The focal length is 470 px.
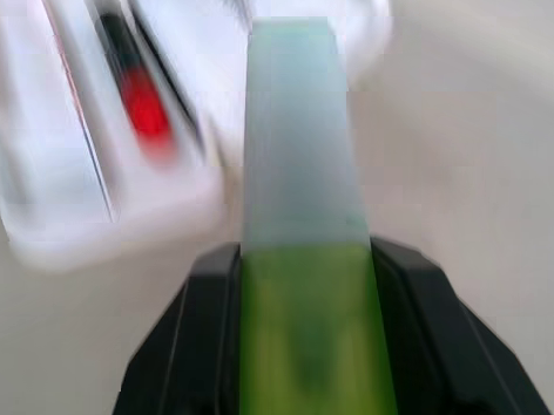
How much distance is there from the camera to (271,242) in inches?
3.44

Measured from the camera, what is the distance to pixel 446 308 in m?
0.067

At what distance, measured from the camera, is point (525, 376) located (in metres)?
0.062

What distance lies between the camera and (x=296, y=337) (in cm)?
7.6

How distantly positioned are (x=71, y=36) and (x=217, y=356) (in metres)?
0.248

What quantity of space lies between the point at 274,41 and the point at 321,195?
5.5 cm

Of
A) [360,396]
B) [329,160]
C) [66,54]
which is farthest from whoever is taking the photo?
[66,54]

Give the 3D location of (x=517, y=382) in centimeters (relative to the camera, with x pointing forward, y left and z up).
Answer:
(6.1, -3.2, -2.3)

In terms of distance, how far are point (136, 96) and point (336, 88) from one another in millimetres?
132

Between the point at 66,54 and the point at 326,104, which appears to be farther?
the point at 66,54

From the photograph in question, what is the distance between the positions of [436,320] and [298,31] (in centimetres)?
9.4

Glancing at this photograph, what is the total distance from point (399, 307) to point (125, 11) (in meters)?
0.243

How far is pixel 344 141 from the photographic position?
0.345 ft

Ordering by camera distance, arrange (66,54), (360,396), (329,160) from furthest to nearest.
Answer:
(66,54), (329,160), (360,396)

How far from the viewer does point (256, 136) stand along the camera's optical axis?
4.17 inches

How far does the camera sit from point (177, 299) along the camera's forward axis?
7.3 centimetres

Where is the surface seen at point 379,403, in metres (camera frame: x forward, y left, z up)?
(0.070, -0.016, -0.030)

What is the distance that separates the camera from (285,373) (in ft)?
0.239

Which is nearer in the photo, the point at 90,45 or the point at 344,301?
the point at 344,301

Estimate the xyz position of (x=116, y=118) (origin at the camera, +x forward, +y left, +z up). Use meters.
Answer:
(0.218, 0.076, 0.042)

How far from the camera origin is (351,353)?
0.244 ft

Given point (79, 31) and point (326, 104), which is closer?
point (326, 104)
